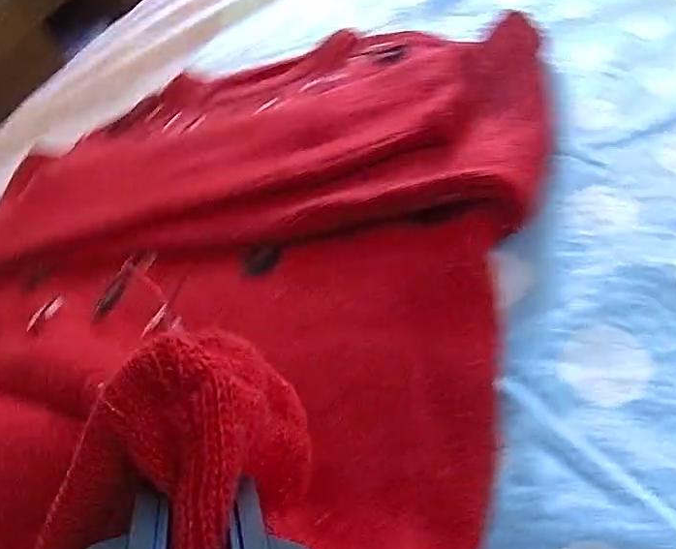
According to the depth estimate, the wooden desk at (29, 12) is 164.7cm from the camera.
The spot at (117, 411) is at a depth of 10.2cm.
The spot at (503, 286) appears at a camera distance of 21.3cm.
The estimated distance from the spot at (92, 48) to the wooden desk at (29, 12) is 120.8cm.
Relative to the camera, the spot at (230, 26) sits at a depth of 58.0cm.
